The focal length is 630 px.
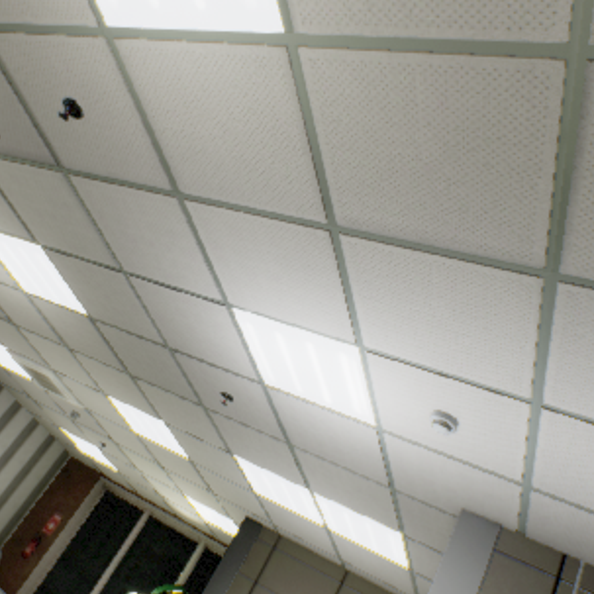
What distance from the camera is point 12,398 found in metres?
11.6

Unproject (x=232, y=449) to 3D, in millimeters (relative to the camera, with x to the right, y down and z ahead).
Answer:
(-725, 1642, 6841)

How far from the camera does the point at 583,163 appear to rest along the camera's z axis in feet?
7.21

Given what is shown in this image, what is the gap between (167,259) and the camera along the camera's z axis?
166 inches

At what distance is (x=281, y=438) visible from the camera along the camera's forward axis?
5.77 meters

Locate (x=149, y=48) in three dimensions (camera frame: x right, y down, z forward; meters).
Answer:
(-0.67, -1.13, 2.75)

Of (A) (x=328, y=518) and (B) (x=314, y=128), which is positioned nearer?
(B) (x=314, y=128)

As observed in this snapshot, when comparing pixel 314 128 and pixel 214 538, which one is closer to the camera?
pixel 314 128

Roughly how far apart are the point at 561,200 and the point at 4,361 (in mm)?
9177

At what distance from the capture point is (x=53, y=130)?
3681 millimetres

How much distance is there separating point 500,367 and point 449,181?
121 cm

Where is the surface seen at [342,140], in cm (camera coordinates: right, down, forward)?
(18, -66, 263)

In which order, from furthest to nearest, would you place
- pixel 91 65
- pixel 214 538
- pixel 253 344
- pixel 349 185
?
pixel 214 538, pixel 253 344, pixel 91 65, pixel 349 185

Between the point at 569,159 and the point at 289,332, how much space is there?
228 centimetres

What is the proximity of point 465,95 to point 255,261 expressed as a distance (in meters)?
1.78

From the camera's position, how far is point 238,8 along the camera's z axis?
236 centimetres

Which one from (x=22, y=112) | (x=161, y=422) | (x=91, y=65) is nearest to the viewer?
(x=91, y=65)

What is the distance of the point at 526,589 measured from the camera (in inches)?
177

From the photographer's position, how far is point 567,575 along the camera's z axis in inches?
178

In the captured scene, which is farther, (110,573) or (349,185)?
(110,573)

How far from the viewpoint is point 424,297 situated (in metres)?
3.17

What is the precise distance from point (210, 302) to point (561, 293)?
241 cm

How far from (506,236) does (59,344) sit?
5.95m
